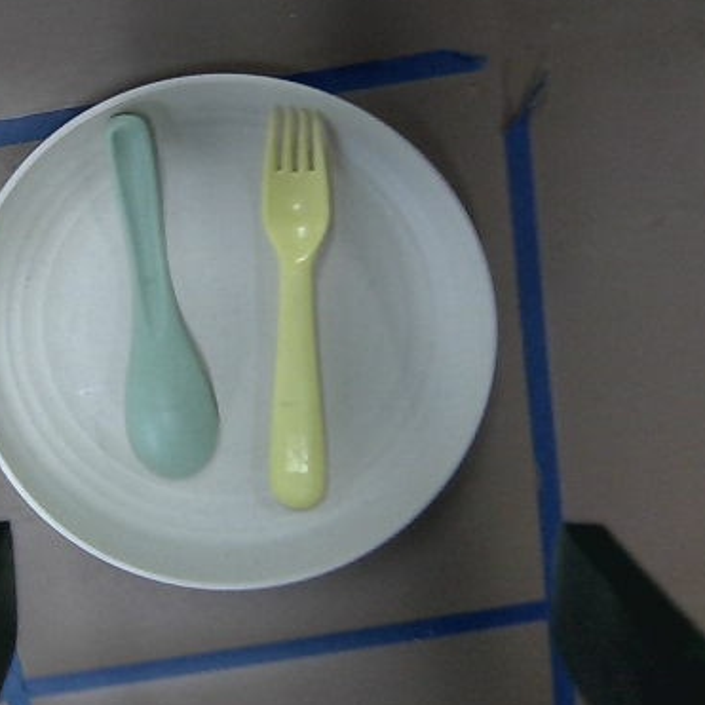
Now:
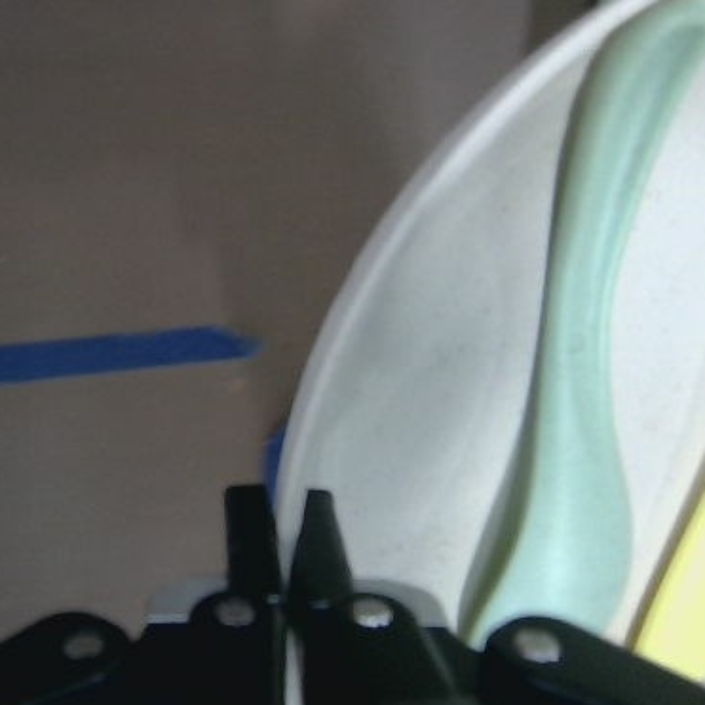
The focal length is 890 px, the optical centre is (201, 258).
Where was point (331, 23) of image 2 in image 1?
out of view
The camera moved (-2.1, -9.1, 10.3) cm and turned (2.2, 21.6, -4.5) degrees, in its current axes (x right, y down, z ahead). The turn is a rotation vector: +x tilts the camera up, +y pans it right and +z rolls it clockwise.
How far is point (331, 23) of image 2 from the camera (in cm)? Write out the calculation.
Same point in image 1: out of view, so can't triangulate
Estimated depth ~ 24.4 cm
